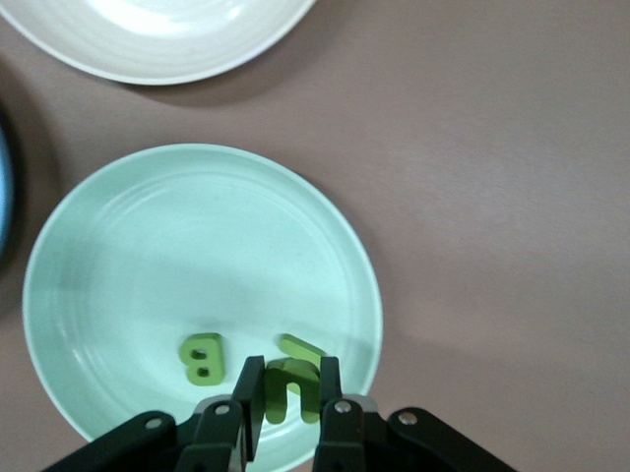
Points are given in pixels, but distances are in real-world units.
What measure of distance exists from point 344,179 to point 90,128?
152 millimetres

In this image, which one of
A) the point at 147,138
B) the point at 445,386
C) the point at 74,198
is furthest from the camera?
the point at 445,386

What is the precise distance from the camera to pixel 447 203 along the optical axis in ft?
0.735

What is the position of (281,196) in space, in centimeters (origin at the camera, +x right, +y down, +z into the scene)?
(-2.0, -2.3, 21.6)

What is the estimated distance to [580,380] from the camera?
0.787 feet

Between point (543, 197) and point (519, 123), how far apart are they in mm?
46

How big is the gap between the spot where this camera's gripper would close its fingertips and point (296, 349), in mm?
67

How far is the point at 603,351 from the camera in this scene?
0.776 feet

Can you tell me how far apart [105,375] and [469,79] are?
11.09 inches

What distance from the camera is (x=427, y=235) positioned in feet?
0.746

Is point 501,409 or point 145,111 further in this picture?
point 501,409

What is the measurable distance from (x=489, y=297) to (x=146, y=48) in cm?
24.4

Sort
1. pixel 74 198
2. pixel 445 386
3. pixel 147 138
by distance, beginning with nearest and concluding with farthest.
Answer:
pixel 74 198
pixel 147 138
pixel 445 386

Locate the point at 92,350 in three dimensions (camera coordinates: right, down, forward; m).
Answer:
(-0.140, 0.070, 0.234)

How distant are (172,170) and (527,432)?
275mm

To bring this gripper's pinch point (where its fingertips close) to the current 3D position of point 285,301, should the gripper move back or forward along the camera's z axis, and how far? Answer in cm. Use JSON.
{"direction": "forward", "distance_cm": 6.9}

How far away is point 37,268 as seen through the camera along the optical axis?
20.7cm

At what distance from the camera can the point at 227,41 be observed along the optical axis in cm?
20.0

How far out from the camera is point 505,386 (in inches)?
9.50

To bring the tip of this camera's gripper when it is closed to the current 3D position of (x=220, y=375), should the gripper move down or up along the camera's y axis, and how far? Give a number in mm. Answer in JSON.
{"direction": "down", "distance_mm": 25}

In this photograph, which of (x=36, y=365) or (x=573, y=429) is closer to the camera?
(x=36, y=365)

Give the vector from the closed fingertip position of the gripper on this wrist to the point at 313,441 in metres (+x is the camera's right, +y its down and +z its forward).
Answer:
(0.009, 0.060, 0.059)

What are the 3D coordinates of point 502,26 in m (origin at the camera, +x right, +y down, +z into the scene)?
(0.102, -0.117, 0.208)

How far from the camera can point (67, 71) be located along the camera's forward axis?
217 millimetres

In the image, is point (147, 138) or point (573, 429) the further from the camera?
point (573, 429)

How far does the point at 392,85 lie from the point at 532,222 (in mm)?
115

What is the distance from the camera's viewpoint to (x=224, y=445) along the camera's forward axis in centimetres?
9.3
